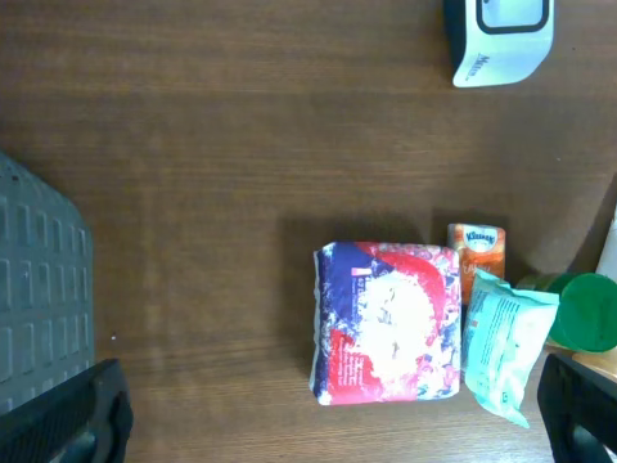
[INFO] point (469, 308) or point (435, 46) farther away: point (435, 46)
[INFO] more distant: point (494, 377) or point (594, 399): point (494, 377)
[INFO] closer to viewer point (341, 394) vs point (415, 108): point (341, 394)
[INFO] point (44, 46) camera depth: 16.4 inches
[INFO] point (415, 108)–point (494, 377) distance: 10.8 inches
